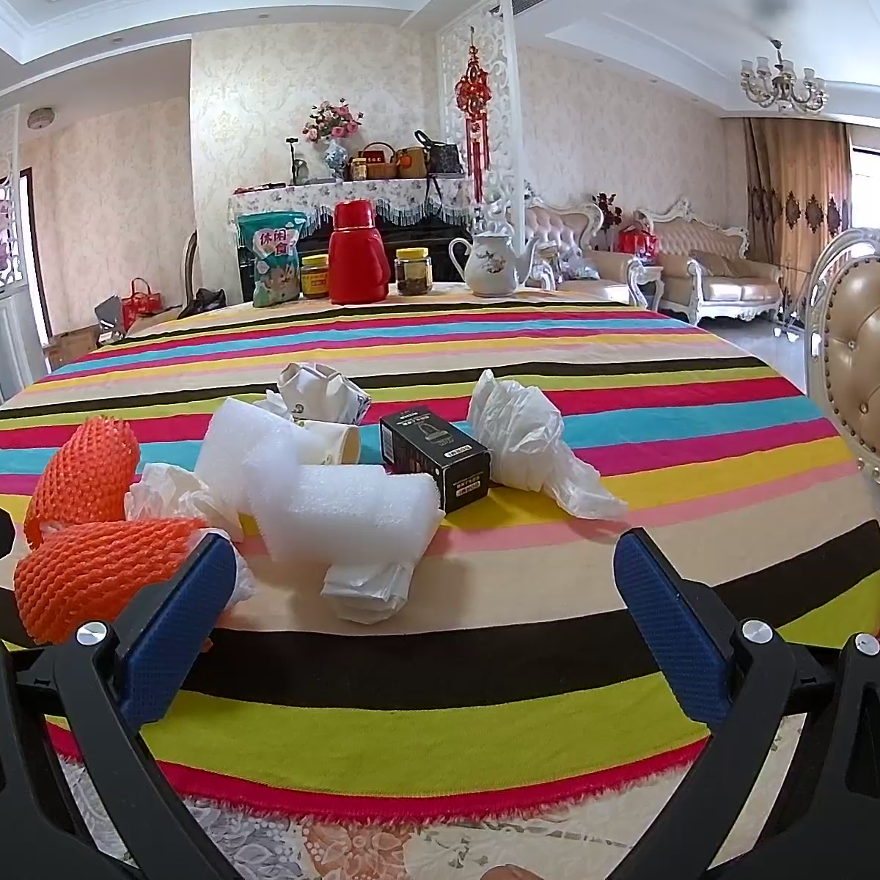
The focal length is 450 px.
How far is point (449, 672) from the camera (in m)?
0.182
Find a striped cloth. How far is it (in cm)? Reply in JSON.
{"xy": [515, 686], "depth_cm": 17.2}
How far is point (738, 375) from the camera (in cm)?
51.1
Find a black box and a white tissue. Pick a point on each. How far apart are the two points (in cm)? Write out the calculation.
Black box: at (421, 441), depth ≈ 30.7 cm
White tissue: at (515, 421), depth ≈ 29.8 cm
Gap in the image plane ≈ 6.4 cm
Depth gap = 30.7 − 29.8 = 0.9 cm
Total distance = √(gap in the image plane² + depth gap²) = √(6.4² + 0.9²) = 6.5 cm
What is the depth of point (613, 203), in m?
3.629
